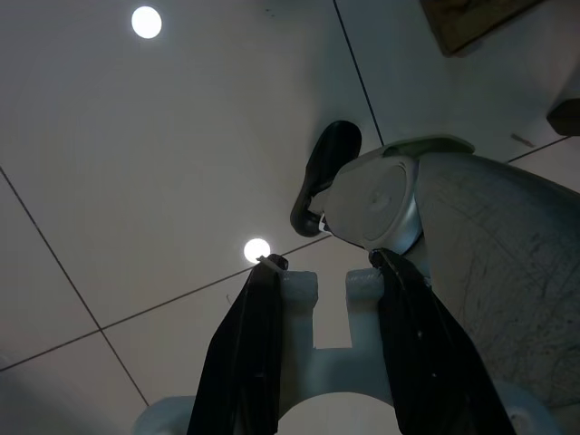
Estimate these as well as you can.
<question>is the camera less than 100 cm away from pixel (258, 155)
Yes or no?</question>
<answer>yes</answer>
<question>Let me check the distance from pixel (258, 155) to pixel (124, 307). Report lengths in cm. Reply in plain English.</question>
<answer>I'd say 37.0 cm.</answer>
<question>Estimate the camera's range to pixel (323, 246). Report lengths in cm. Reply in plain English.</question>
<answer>66.3 cm or so.</answer>
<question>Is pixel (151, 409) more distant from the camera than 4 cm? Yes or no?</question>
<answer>yes</answer>
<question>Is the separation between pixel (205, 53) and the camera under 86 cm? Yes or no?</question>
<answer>yes</answer>
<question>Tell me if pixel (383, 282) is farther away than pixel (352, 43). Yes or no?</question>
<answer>no</answer>
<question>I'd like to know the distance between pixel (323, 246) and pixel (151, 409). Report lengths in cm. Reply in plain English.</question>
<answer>Roughly 59.5 cm.</answer>
